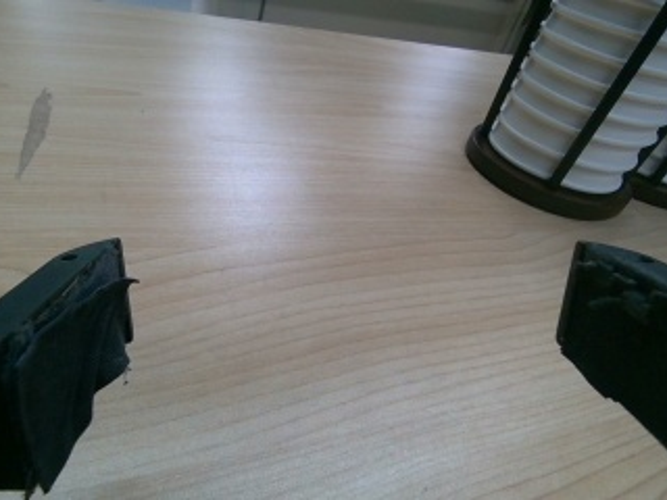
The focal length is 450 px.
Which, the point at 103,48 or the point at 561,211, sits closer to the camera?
the point at 561,211

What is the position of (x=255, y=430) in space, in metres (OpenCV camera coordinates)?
(-0.023, 0.053, 0.130)

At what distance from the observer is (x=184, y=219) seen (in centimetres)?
19.3

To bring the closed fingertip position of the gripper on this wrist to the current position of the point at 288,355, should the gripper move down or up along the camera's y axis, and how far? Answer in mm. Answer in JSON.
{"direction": "down", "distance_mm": 34}

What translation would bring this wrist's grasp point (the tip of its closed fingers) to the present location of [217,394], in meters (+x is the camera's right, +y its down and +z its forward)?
(-0.036, 0.042, 0.023)

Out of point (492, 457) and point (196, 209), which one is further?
point (196, 209)

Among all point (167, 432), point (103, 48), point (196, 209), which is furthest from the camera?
point (103, 48)

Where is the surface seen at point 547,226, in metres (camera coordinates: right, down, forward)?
(0.122, -0.014, 0.269)

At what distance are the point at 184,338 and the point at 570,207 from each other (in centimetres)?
23.5

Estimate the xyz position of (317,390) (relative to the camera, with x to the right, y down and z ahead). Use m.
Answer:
(-0.005, 0.045, 0.146)

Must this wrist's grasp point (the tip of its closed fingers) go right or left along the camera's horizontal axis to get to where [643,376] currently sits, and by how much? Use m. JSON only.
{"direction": "right", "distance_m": 0.050}

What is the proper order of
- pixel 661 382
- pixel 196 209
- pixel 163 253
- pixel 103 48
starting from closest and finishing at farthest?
pixel 661 382, pixel 163 253, pixel 196 209, pixel 103 48

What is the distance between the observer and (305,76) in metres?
0.368

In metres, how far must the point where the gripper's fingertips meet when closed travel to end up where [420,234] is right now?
0.125

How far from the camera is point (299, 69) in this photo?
1.235 feet

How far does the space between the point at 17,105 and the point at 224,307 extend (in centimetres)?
17.9

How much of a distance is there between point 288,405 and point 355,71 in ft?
1.105

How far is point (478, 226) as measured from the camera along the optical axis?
25.0 centimetres

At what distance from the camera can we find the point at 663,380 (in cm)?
7.5

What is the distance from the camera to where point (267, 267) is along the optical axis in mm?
183

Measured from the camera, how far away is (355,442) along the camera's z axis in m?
0.135

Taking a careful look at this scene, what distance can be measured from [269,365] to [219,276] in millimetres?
44

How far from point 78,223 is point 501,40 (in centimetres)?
212.3

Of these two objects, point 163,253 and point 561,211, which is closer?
point 163,253

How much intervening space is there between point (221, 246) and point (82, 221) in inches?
2.25

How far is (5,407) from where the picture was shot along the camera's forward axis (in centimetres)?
5.6

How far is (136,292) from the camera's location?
0.157 m
